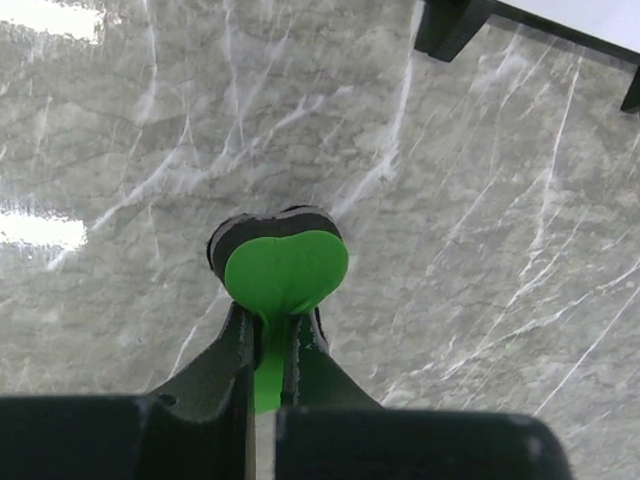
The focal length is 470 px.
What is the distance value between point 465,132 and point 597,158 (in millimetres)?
102

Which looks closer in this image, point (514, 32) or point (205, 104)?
point (205, 104)

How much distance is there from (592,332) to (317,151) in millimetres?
275

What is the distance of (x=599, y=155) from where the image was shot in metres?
0.303

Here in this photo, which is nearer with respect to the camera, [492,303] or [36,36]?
[36,36]

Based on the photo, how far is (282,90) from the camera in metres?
0.221

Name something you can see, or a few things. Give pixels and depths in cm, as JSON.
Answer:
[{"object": "green eraser", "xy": [282, 269], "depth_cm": 12.5}]

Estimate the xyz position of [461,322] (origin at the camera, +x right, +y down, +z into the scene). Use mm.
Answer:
(94, 55, 316)

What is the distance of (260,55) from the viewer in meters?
0.212

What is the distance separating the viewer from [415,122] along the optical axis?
0.823 ft

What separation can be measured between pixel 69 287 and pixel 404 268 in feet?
0.602

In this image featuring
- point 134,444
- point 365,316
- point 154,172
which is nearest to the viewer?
point 134,444

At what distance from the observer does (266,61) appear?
214 mm

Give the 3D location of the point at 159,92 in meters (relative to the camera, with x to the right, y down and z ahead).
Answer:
(-0.070, -0.064, 0.204)

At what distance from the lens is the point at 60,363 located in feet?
0.760

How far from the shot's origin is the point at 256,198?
0.774 ft

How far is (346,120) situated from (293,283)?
13.2cm

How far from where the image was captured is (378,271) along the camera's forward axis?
0.278m
